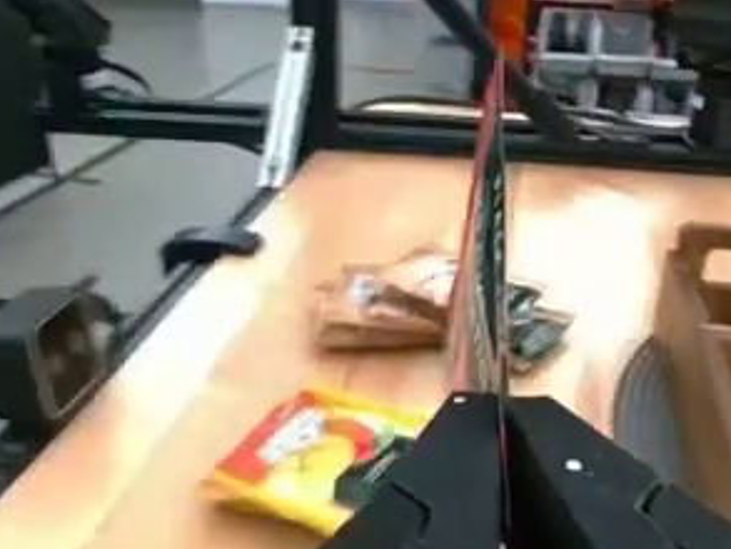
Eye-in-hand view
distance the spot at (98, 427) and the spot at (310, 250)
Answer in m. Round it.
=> 0.21 m
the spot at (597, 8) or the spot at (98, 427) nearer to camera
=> the spot at (98, 427)
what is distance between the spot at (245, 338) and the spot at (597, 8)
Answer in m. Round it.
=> 2.06 m
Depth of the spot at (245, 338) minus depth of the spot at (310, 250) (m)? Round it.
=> -0.11 m
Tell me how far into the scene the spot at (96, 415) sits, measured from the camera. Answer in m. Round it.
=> 0.37 m
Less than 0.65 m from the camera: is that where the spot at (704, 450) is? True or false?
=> true
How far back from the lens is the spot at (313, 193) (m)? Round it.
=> 0.63 m
